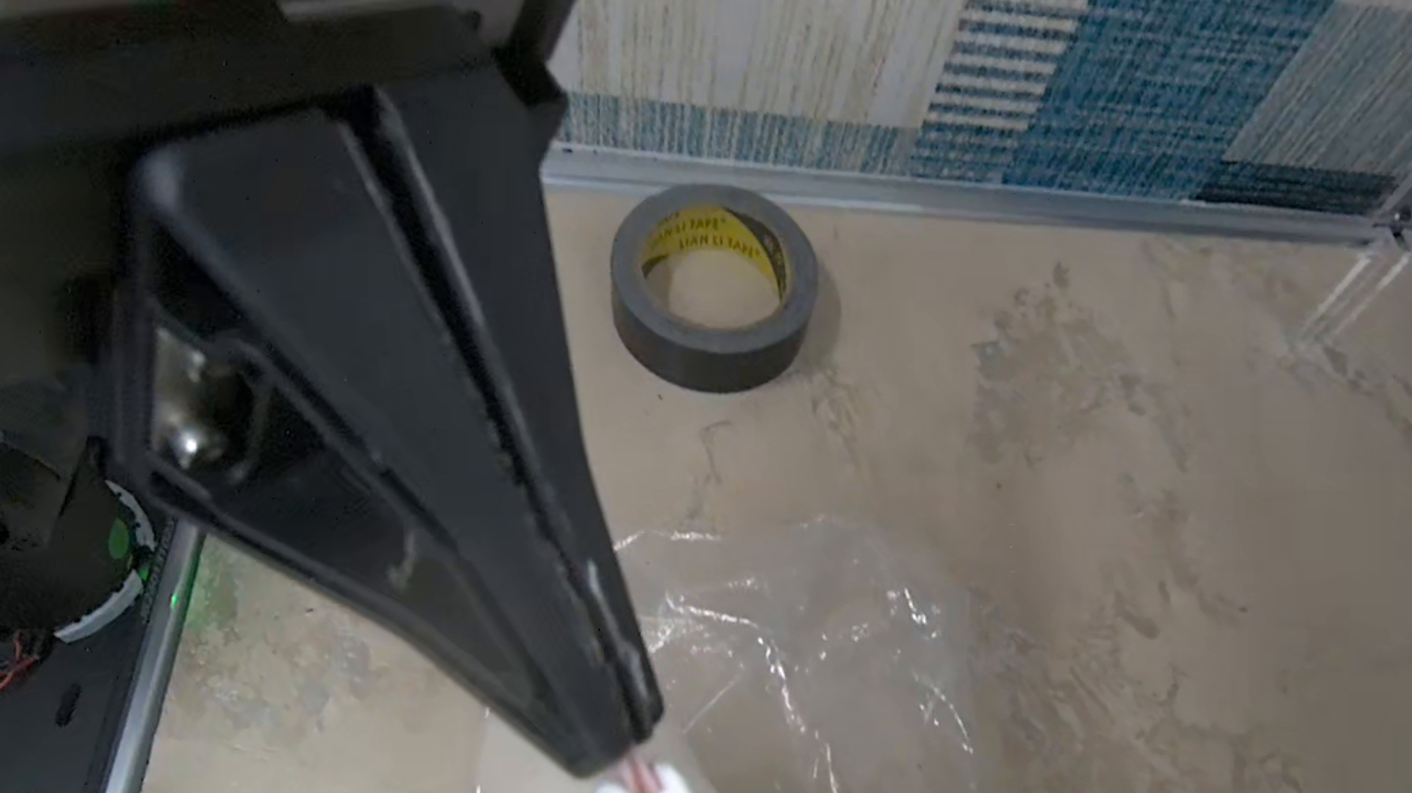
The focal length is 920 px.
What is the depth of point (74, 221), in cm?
9.4
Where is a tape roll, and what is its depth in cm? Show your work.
Position in the image: (717, 361)
Endpoints: (612, 288), (818, 288)
Span in the image = 818 - 612 = 206 px
Actual span ≈ 10.4 cm
Distance = focal length · actual span / span in the image = 920 · 10.4 / 206 = 46.4 cm
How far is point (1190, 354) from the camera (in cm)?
52.1
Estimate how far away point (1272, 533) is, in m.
0.472
